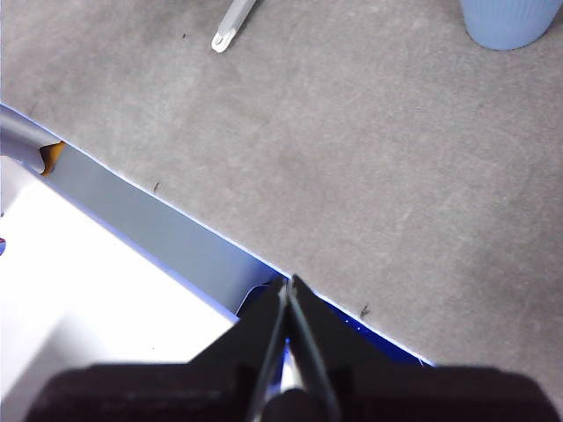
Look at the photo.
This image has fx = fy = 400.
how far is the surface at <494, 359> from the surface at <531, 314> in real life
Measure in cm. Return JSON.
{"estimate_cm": 3.5}
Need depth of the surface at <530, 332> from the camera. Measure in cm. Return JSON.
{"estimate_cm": 23.6}
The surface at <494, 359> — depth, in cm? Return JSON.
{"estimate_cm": 24.0}
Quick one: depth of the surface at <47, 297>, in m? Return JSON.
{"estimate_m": 0.387}
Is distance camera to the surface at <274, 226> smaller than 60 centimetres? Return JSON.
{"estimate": true}
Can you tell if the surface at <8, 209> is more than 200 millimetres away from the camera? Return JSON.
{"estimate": true}
